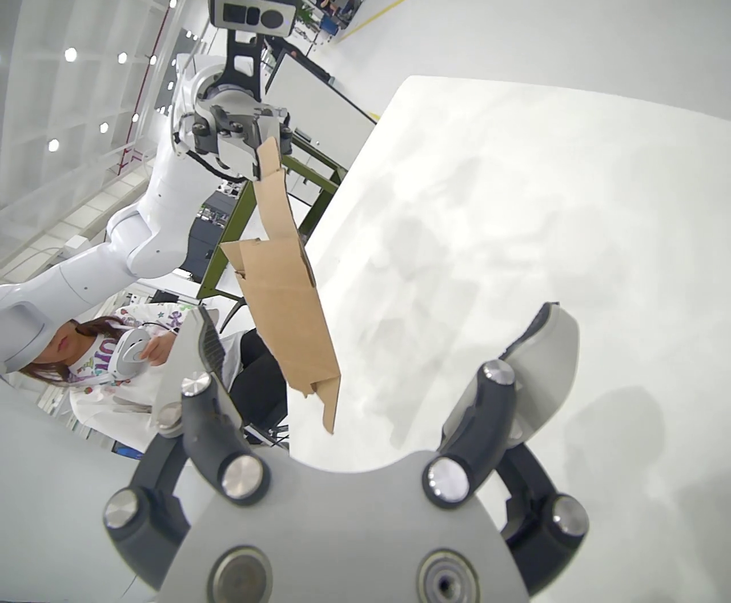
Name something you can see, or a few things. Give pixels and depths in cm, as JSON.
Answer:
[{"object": "carton", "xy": [285, 285], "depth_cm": 20.6}]

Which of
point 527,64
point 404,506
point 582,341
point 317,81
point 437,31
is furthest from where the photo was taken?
point 437,31

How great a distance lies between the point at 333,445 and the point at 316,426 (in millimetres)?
63

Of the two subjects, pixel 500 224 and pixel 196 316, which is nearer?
pixel 196 316

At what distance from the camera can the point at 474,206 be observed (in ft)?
0.934

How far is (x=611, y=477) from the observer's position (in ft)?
0.437

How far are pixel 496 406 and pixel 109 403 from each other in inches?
41.16

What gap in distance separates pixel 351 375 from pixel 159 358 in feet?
2.438

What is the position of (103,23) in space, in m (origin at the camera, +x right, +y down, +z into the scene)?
(-3.953, -3.985, 3.565)

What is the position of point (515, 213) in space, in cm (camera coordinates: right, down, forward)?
(13.9, -6.4, 24.2)

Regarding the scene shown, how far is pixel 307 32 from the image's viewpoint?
4172 mm

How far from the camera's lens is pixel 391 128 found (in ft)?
1.685

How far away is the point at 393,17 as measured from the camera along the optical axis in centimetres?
256.3

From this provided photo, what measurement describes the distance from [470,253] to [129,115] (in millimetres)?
7601

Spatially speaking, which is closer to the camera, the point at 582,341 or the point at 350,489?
the point at 350,489

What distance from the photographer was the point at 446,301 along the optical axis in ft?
0.909

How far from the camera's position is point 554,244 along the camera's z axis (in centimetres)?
20.4

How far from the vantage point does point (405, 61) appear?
2018 millimetres
